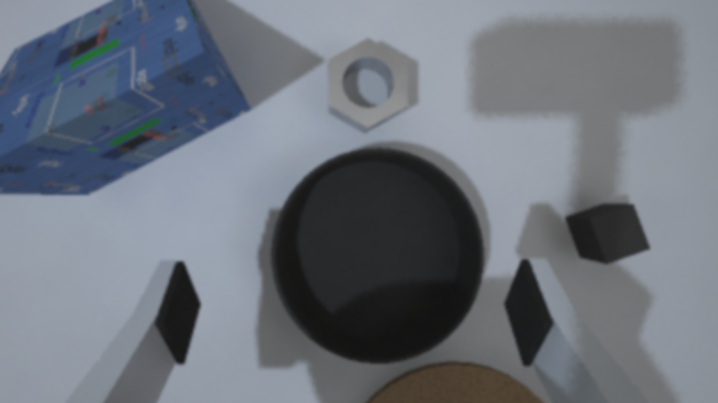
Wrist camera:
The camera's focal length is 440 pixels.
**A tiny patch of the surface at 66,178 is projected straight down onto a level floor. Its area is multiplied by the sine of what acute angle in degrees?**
0

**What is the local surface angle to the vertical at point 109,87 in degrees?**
44

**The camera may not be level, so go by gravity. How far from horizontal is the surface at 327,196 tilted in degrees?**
0

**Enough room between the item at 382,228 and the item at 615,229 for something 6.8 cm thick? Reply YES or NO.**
NO

